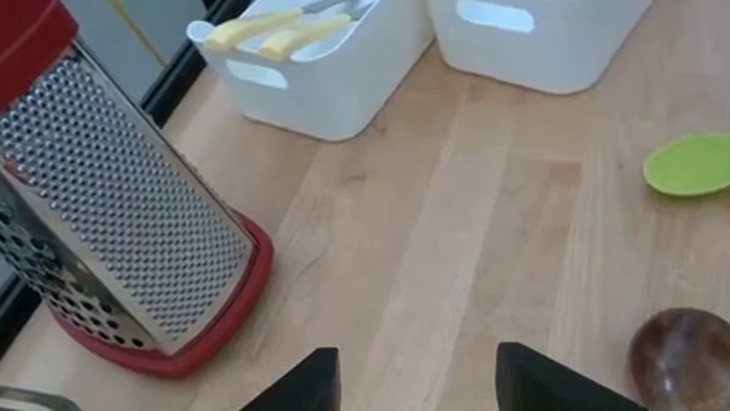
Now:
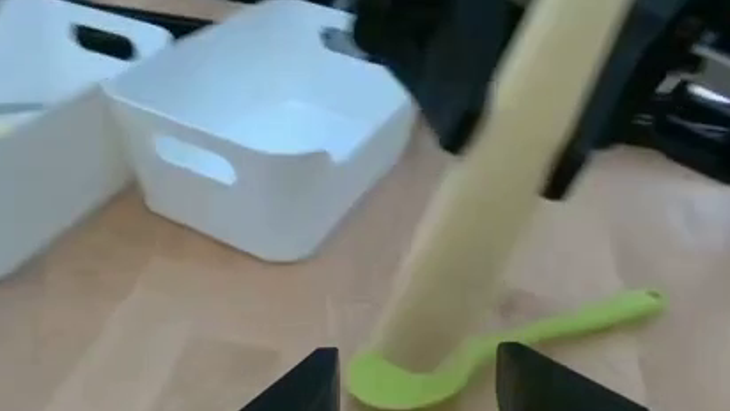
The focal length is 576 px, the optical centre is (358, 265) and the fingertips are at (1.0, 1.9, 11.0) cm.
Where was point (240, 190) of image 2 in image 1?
[535, 36]
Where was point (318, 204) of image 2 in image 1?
[601, 36]
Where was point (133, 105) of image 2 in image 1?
out of view
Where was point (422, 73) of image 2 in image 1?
out of view
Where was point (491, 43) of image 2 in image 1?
out of view
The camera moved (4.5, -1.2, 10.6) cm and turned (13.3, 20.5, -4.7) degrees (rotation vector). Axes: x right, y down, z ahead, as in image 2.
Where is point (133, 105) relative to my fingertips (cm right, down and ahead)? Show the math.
In image 1: out of view, so can't triangulate
Estimated depth ≈ 30.1 cm
Right of the camera = (x - centre x) × depth / focal length = (133 - 358) × 30.1 / 576 = -11.8 cm
Down from the camera = (y - centre y) × depth / focal length = (105 - 265) × 30.1 / 576 = -8.4 cm
From the fingertips = (right, down, depth) - fingertips = (-11.8, -8.4, 30.1) - (1.0, 1.9, 11.0) = (-12.8, -10.3, 19.1) cm
Between the fingers? no
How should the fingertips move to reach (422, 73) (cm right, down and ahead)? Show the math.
In image 1: out of view, so can't triangulate
Estimated depth ≈ 12.2 cm
Right of the camera = (x - centre x) × depth / focal length = (422 - 358) × 12.2 / 576 = 1.4 cm
Down from the camera = (y - centre y) × depth / focal length = (73 - 265) × 12.2 / 576 = -4.1 cm
From the fingertips = (right, down, depth) - fingertips = (1.4, -4.1, 12.2) - (1.0, 1.9, 11.0) = (0.4, -6.0, 1.2) cm
Between the fingers? no
